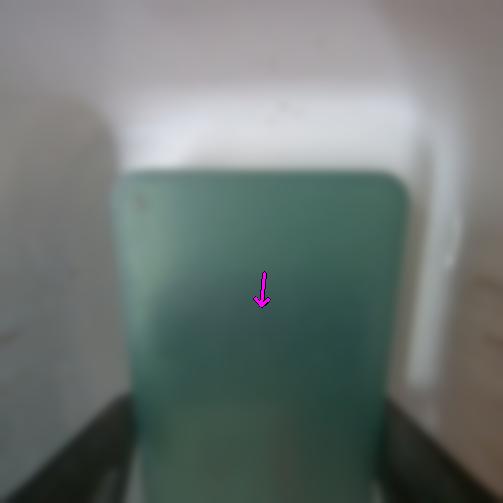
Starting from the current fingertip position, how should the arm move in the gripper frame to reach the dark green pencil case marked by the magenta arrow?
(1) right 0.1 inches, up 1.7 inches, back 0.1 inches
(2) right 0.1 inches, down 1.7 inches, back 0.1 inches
(1)
